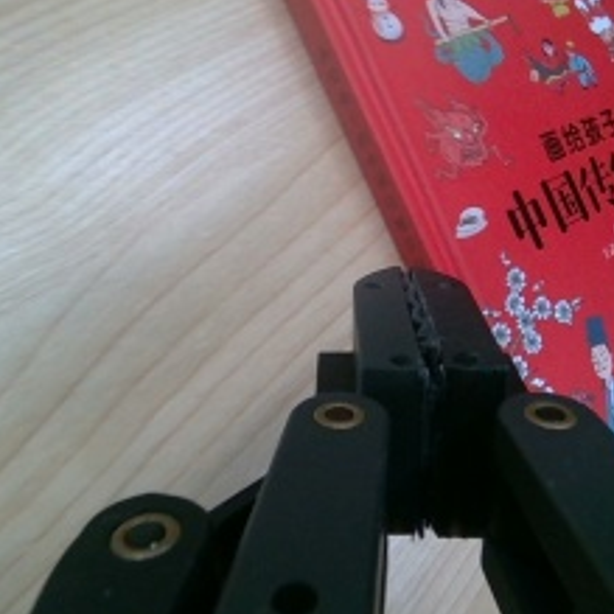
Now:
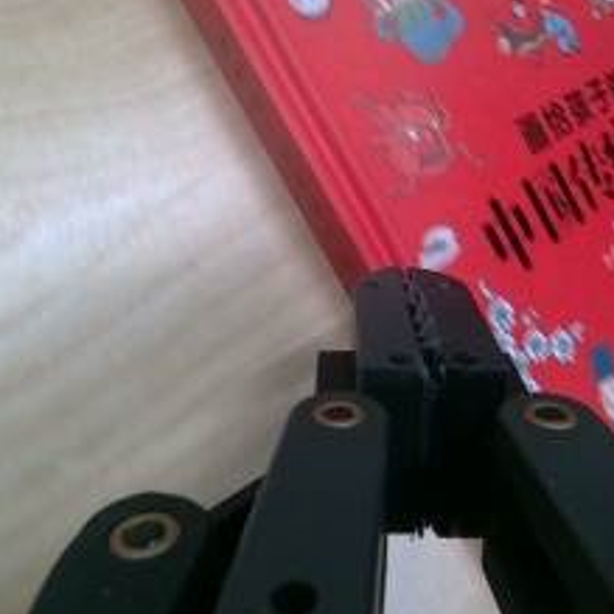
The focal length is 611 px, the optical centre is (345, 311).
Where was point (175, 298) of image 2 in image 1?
[103, 379]
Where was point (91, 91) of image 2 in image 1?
out of view
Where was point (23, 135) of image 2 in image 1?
out of view
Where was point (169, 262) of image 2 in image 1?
[92, 348]
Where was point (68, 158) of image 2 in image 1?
out of view
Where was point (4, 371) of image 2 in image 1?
out of view
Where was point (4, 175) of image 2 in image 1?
out of view
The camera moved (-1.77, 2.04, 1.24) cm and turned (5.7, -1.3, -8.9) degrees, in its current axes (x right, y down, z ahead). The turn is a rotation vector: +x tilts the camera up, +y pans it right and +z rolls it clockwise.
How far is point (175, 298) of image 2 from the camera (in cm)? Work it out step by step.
Match in image 1: (103, 379)
Lens distortion: small
Without the rotation = (103, 379) rotated by (-5.7, 1.3, 8.9) degrees = (104, 403)
Shift in y = 403 - 298 = 105 px
Pixels from centre = 403 - 311 = 92 px
Depth = (focal length * move down - pixels from centre * move ahead) / shift = (611 * 2.04 - 92 * 1.24) / 105 = (1246.44 - 114.08) / 105 = 1132.36 / 105 = 10.8 cm
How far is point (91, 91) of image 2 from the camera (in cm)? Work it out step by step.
Match in image 1: out of view, so can't triangulate
Estimated depth ≈ 10.7 cm
